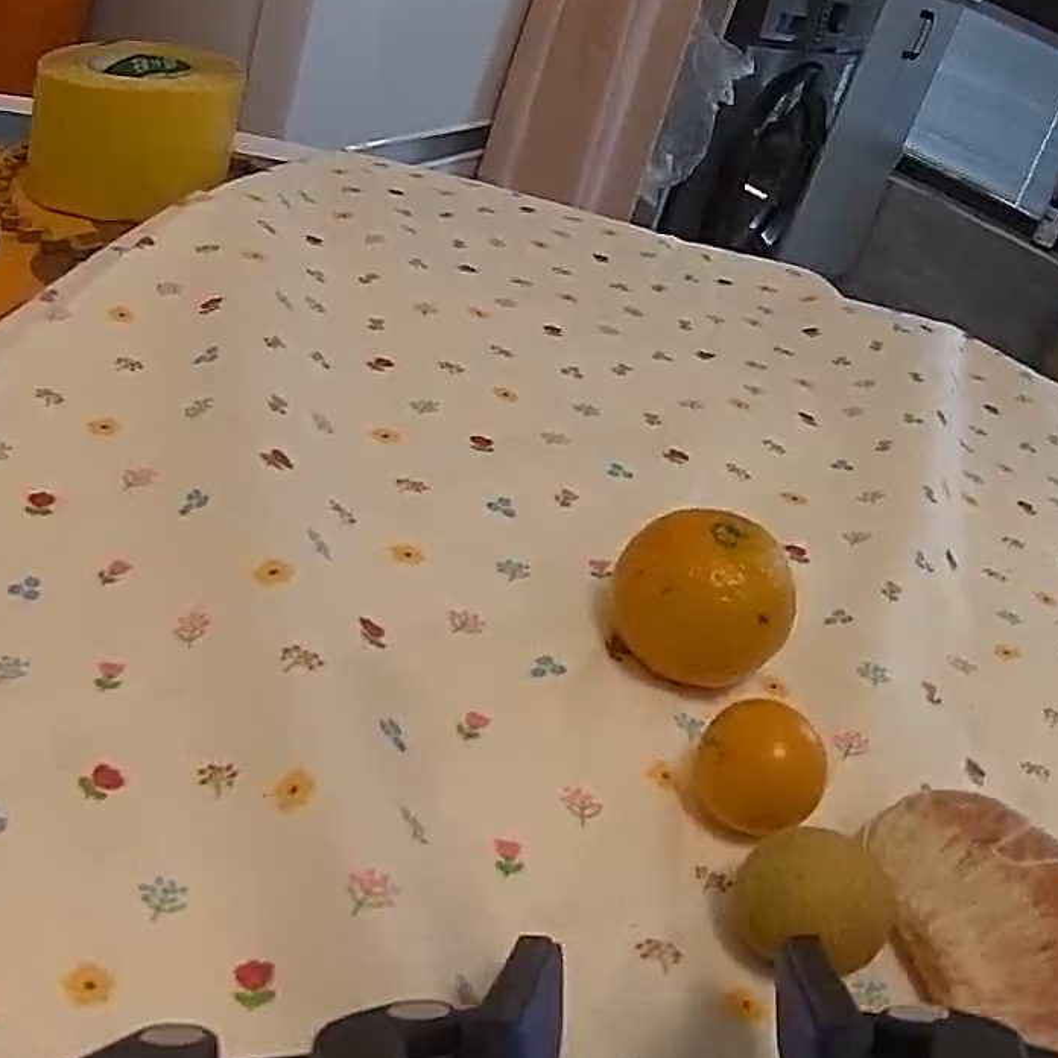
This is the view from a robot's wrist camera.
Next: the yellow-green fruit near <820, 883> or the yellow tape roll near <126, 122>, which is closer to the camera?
the yellow-green fruit

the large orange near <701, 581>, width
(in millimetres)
38 mm

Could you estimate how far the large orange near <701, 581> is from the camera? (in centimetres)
23.0 cm

